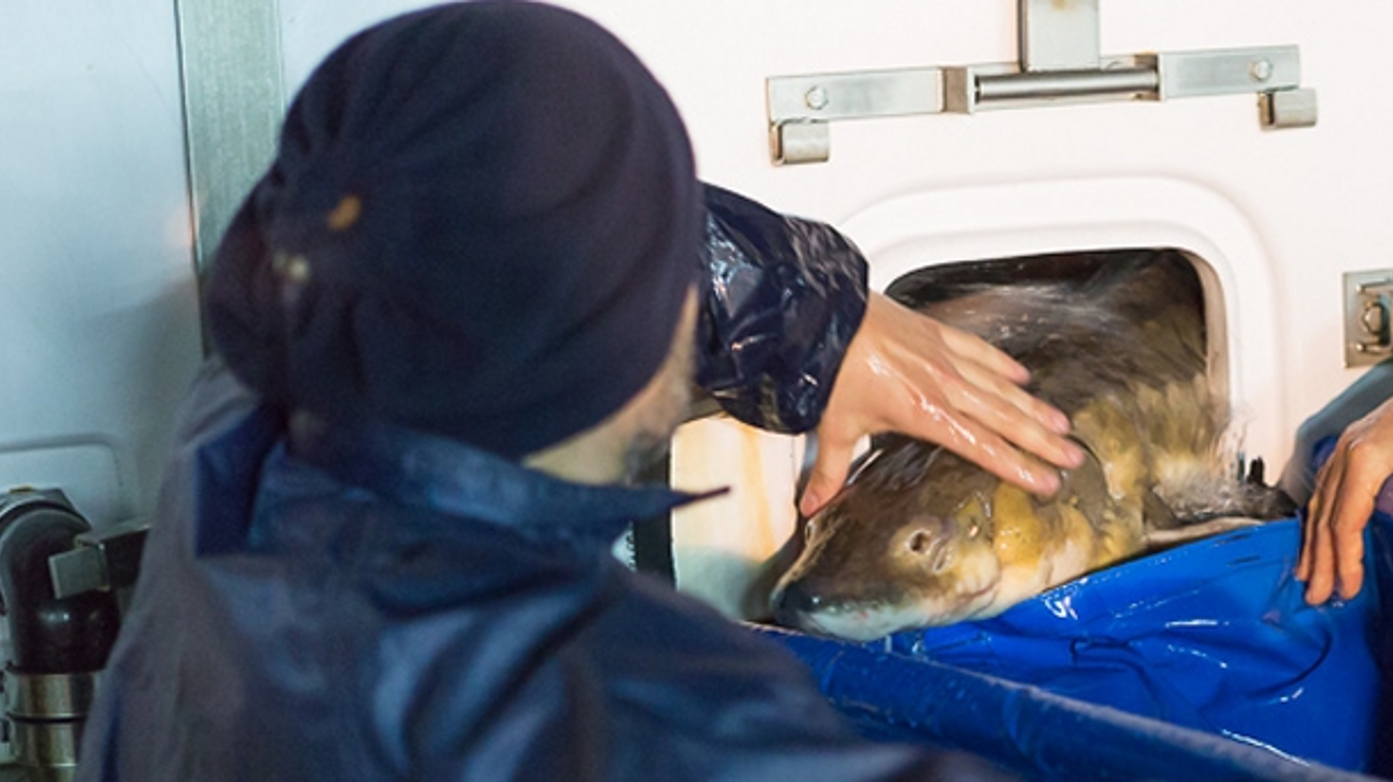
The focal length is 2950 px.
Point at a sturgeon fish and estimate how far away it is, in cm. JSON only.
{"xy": [1009, 531], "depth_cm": 199.5}
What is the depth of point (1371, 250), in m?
2.24
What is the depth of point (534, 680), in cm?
132.4
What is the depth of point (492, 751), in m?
1.31
